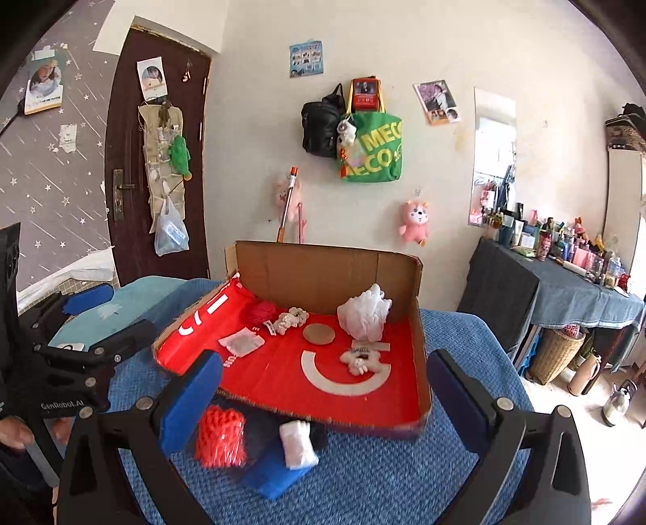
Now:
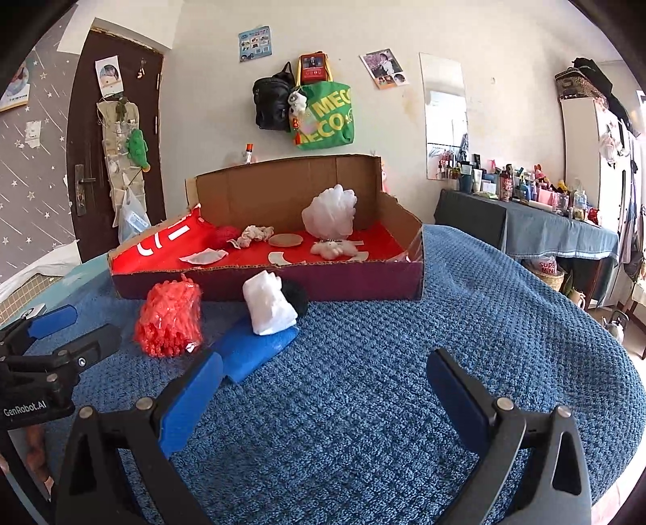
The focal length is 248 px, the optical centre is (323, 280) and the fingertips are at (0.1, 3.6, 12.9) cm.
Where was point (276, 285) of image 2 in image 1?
[305, 433]
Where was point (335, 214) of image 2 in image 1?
[368, 323]
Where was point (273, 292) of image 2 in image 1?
[302, 443]
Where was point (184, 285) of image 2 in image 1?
[233, 424]
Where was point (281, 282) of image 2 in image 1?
[309, 427]
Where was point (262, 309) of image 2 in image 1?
[293, 455]
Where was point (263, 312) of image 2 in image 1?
[294, 458]
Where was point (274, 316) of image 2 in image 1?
[302, 464]
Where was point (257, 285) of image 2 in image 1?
[291, 433]
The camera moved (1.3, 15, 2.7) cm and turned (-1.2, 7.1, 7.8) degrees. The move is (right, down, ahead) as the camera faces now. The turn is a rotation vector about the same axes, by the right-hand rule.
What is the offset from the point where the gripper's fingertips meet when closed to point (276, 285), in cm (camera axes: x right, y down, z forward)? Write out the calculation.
In image 1: (305, 433)
Lens distortion: too large to triangulate
Depth by eye: about 18.8 cm
Right of the camera = (x - centre x) * depth / focal length = (276 - 323) * 18.8 / 248 = -3.6 cm
Down from the camera = (y - centre y) * depth / focal length = (285 - 280) * 18.8 / 248 = 0.4 cm
Offset = (right, down, depth) - fingertips = (-3.6, 0.4, 18.8) - (0.1, 3.6, 12.9) = (-3.7, -3.2, 5.9) cm
Would closing now pinch that exact spot? no
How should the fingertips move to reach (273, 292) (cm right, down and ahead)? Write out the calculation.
In image 1: (302, 443)
Lens distortion: too large to triangulate
Depth by eye: about 17.9 cm
Right of the camera = (x - centre x) * depth / focal length = (273 - 323) * 17.9 / 248 = -3.6 cm
Down from the camera = (y - centre y) * depth / focal length = (292 - 280) * 17.9 / 248 = 0.9 cm
Offset = (right, down, depth) - fingertips = (-3.6, 0.9, 17.9) - (0.1, 3.6, 12.9) = (-3.7, -2.7, 5.0) cm
Would closing now pinch that exact spot? no
